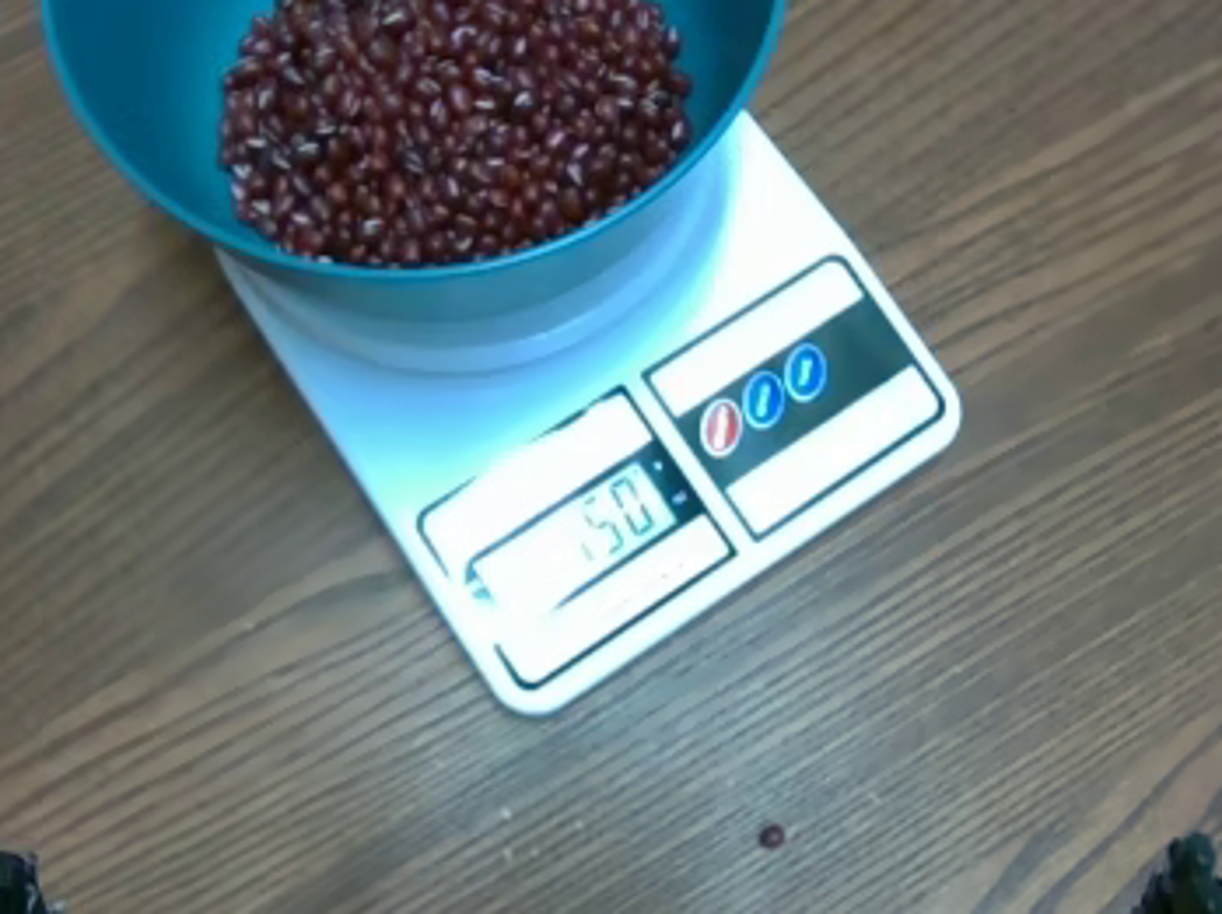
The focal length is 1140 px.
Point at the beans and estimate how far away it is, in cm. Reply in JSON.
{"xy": [446, 78], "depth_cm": 29.6}
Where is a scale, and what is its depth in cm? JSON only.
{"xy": [828, 393], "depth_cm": 31.5}
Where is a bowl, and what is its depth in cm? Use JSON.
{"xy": [148, 96], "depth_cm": 27.5}
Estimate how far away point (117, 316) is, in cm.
33.8
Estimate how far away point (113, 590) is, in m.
0.317
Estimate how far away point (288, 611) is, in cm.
31.6
